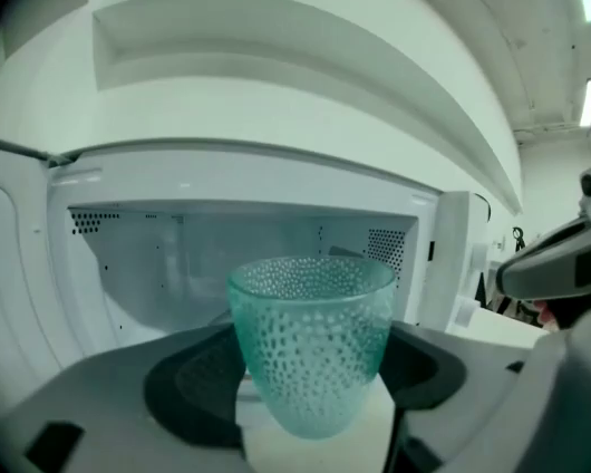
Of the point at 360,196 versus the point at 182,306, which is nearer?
the point at 360,196

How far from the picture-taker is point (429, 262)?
6.05 inches

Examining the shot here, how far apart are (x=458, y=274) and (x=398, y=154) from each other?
0.52 meters

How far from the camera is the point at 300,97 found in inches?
14.68

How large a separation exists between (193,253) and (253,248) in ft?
0.40

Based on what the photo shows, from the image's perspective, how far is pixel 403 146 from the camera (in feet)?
1.62

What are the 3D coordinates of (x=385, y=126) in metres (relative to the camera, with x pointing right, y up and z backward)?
(0.294, 0.377, -0.462)

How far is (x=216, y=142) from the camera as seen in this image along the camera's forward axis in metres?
0.08

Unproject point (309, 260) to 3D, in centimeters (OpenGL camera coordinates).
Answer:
(0.8, -1.4, -10.0)

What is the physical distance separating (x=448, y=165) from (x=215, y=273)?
105.9cm

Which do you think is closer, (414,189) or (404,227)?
(414,189)

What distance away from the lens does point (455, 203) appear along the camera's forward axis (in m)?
0.13

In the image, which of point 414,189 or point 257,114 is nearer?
point 414,189

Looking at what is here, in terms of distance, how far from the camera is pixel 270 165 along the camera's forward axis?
94 mm

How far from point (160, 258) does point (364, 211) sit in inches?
12.86

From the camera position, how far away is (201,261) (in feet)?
1.05

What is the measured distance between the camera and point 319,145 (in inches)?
15.82
